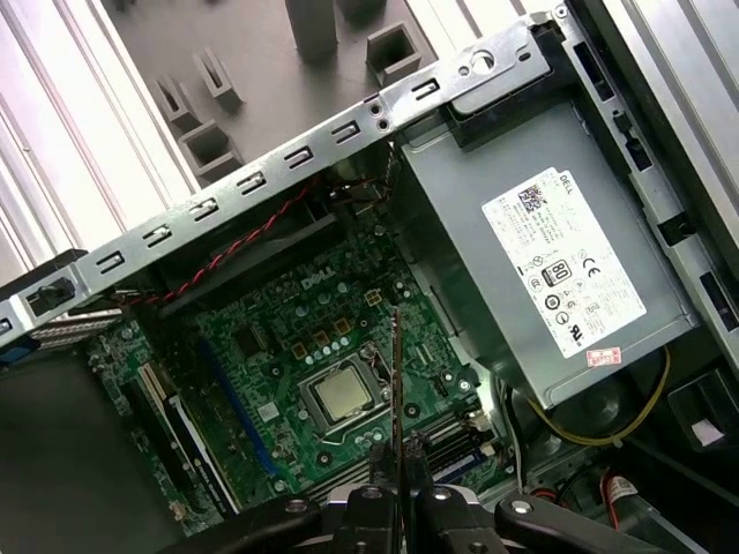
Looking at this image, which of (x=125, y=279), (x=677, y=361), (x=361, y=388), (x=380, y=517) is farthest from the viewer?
(x=361, y=388)

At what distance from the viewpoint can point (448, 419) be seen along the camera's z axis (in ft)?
1.108

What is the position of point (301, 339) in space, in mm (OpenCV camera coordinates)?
(-50, 43, 341)

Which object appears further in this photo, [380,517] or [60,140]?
[60,140]

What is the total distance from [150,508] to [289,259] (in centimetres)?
21.8

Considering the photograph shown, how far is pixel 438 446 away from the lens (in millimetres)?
335

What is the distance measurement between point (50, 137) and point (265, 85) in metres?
0.174

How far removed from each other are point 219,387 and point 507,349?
0.685 ft

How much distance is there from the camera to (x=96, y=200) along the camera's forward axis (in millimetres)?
354

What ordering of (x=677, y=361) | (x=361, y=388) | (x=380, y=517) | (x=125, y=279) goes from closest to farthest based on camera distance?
(x=380, y=517) → (x=125, y=279) → (x=677, y=361) → (x=361, y=388)

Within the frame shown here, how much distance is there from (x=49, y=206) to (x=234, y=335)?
18.1cm

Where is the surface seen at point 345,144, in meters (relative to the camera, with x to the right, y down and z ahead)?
(-0.010, -0.056, 0.188)

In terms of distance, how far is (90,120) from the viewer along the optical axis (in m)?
0.355

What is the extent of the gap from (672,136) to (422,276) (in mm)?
191

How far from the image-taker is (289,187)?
0.617 ft

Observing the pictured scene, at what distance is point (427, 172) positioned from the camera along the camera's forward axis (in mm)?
201

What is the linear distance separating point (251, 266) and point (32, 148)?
27.9 centimetres

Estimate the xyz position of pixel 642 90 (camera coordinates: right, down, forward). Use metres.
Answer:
(0.111, -0.078, 0.184)

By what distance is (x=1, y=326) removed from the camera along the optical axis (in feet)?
0.604

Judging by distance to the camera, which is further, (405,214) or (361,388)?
(361,388)

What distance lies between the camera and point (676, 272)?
20.1 cm

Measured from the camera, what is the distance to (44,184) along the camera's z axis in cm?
35.4

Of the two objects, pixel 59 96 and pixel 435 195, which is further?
pixel 59 96
